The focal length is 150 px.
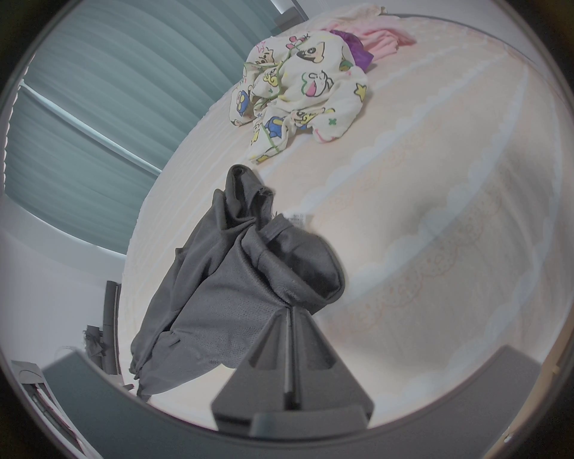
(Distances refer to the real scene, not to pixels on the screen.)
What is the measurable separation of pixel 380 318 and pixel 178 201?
45.2cm

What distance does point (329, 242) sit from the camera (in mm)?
112

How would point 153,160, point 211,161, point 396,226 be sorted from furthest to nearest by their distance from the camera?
point 153,160
point 211,161
point 396,226

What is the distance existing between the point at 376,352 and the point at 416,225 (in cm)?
8.2

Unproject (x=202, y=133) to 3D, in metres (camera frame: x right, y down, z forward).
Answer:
(-0.345, -0.394, 0.527)

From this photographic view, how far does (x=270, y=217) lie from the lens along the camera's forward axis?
0.151 meters

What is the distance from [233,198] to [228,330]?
0.118 meters

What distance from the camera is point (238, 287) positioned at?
0.361 feet

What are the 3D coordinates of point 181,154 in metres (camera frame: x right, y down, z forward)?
(-0.512, -0.364, 0.623)

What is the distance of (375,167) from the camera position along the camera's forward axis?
11.0 cm

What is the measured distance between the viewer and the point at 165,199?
46.2 cm

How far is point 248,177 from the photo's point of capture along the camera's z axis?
168 mm

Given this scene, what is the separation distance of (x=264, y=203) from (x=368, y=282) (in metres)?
0.116

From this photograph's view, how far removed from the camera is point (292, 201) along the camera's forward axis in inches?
5.68

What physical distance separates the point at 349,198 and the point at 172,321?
26.5cm

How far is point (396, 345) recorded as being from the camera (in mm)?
64

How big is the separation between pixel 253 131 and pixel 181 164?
1.551 ft

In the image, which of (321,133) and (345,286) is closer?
(345,286)

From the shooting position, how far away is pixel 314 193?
5.29 inches

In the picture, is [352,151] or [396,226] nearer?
[396,226]

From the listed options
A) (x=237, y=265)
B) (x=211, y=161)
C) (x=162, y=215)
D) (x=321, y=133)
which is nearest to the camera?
(x=237, y=265)

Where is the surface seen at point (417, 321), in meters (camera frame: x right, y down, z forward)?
(0.074, 0.052, 0.063)

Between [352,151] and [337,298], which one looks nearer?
[337,298]
